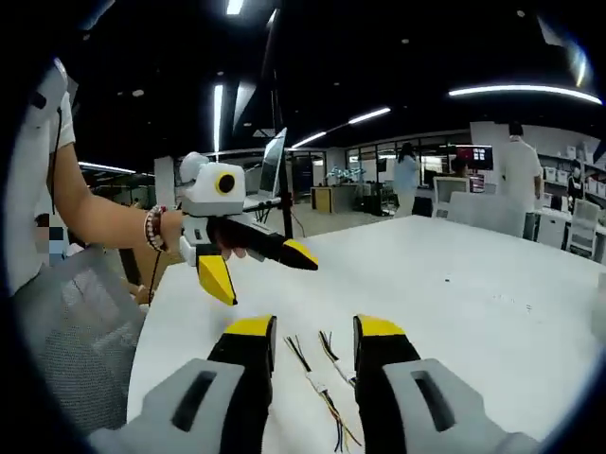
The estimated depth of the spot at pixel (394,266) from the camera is 0.454 metres.
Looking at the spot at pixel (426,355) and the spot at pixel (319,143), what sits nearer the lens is the spot at pixel (426,355).
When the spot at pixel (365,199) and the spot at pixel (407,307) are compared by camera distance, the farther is the spot at pixel (365,199).
